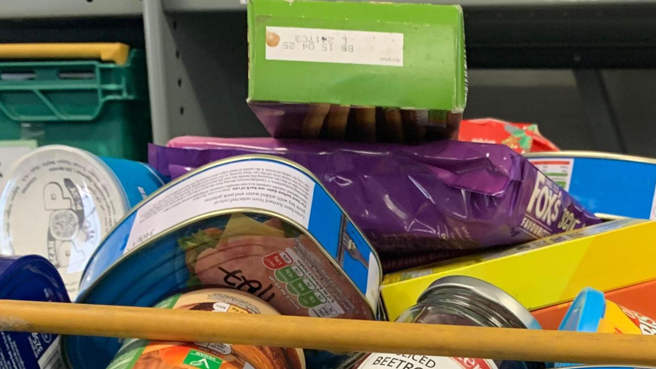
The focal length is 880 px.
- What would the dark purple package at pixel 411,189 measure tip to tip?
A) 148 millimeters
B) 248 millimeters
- B
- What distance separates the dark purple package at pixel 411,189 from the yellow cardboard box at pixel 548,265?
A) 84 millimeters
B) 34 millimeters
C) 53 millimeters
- A
